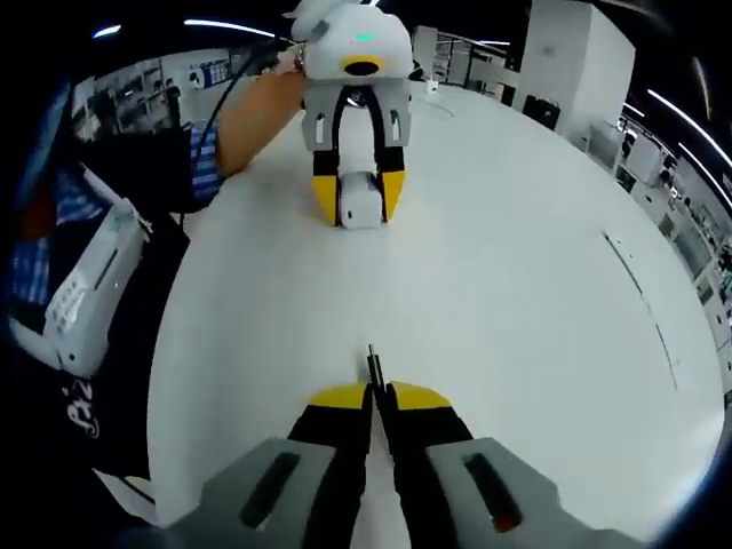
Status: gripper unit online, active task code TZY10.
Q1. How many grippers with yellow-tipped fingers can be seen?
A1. There are two grippers with yellow-tipped fingers.

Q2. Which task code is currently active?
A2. Task code TZY10

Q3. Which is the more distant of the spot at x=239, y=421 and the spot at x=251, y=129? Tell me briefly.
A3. It's the spot at x=251, y=129.

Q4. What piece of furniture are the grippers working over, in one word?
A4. Table

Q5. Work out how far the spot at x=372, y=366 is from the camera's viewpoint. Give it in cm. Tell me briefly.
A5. Somewhere near 13.0 cm.

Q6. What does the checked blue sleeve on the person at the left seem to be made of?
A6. Woven fabric

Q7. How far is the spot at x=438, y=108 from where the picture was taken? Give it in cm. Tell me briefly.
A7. The spot at x=438, y=108 sits about 62.2 cm away.

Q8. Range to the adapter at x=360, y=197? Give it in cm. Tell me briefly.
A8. 19.8 cm or so.

